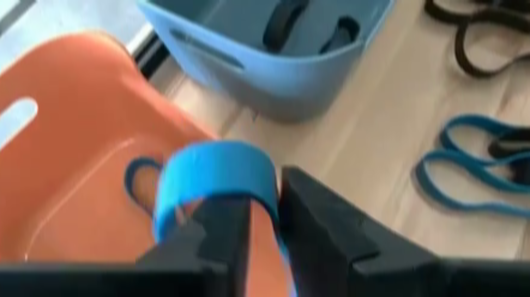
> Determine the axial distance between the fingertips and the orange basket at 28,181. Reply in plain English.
Close to 15.7 centimeters.
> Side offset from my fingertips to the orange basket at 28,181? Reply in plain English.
That's 16.4 centimeters left.
